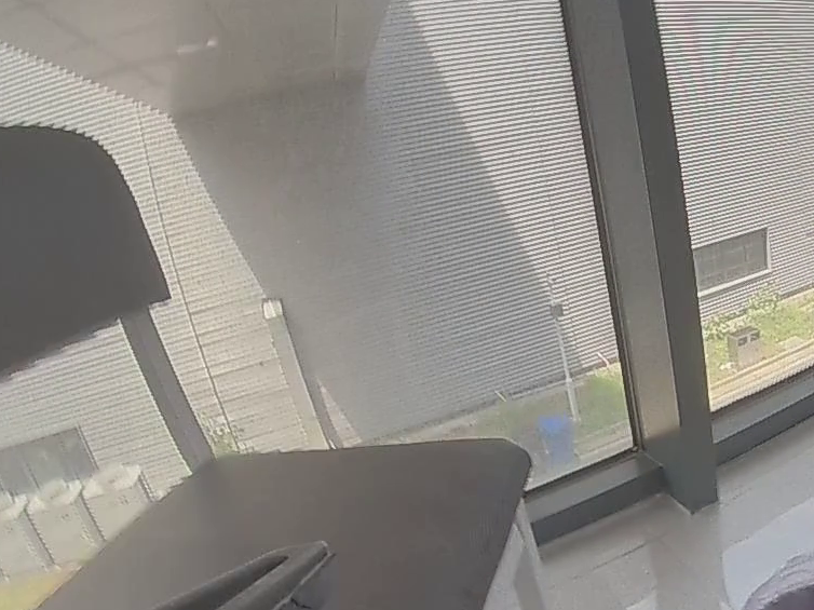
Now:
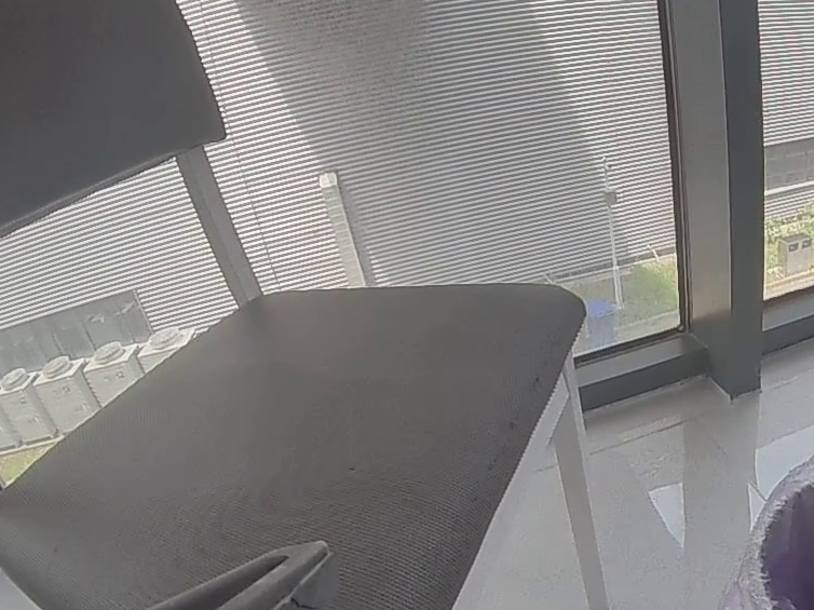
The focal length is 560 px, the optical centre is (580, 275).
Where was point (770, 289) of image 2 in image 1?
[717, 397]
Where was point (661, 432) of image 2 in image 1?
[626, 555]
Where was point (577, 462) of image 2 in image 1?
[539, 605]
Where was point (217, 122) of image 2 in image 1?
[160, 279]
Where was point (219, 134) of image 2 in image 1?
[162, 290]
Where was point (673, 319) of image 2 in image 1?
[626, 437]
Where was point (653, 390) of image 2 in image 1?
[613, 513]
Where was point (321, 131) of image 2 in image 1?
[265, 259]
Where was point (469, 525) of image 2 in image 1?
out of view
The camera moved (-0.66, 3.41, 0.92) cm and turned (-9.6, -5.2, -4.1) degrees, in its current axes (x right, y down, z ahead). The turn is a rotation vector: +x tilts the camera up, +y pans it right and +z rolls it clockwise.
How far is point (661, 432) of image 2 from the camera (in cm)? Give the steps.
Same point in image 1: (626, 555)
Lens distortion: too large to triangulate
Depth by eye ~ 91.2 cm
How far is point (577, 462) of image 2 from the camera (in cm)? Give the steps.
Same point in image 1: (539, 605)
Lens distortion: too large to triangulate
Depth by eye ~ 51.4 cm
